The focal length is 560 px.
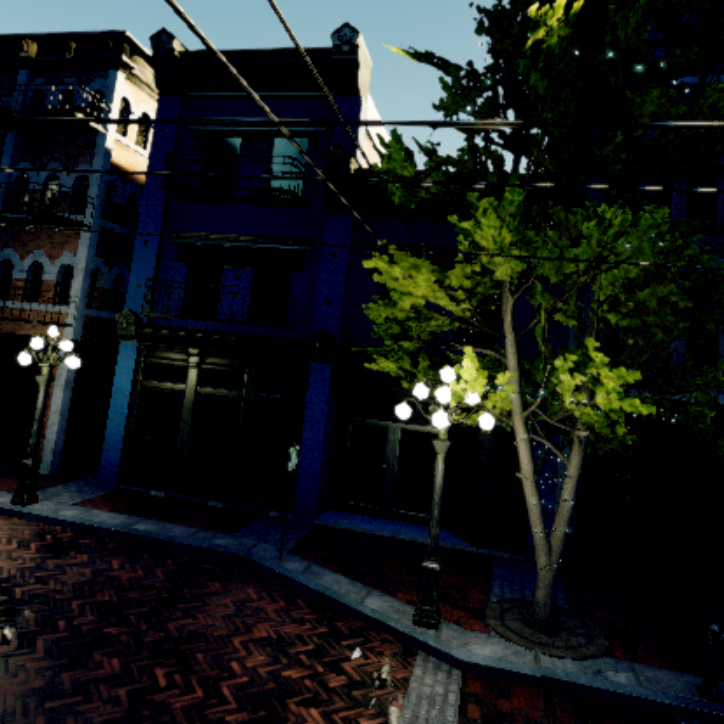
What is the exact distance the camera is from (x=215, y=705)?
661cm

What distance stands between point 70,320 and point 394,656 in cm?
1166

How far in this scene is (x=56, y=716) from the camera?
620cm

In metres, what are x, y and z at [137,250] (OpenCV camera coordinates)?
(-5.74, -2.92, 14.13)

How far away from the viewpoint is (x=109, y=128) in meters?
14.7

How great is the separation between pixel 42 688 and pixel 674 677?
25.1 feet

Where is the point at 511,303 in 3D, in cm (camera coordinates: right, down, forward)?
(223, -93, 826)

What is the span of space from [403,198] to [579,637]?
7.18m

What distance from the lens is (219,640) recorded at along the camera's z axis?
7938 millimetres

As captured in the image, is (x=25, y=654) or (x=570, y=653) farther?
(x=570, y=653)

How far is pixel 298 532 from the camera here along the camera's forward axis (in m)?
12.2

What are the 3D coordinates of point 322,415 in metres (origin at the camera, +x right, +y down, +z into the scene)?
(-0.88, 1.09, 12.88)

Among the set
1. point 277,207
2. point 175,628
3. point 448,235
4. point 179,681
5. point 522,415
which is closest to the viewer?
point 179,681

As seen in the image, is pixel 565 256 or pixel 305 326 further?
pixel 305 326

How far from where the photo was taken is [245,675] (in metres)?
7.22

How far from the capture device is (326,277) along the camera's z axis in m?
13.0

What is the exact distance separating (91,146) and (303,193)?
21.3 ft

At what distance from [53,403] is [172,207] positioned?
19.4 ft

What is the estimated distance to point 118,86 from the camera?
14748 millimetres

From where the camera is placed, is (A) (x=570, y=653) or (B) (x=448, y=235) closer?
(A) (x=570, y=653)

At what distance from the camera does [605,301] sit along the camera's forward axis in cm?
809

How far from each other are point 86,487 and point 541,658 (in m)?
10.8

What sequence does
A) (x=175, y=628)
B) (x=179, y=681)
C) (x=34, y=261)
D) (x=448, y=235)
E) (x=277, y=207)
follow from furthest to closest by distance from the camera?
(x=34, y=261) → (x=277, y=207) → (x=448, y=235) → (x=175, y=628) → (x=179, y=681)
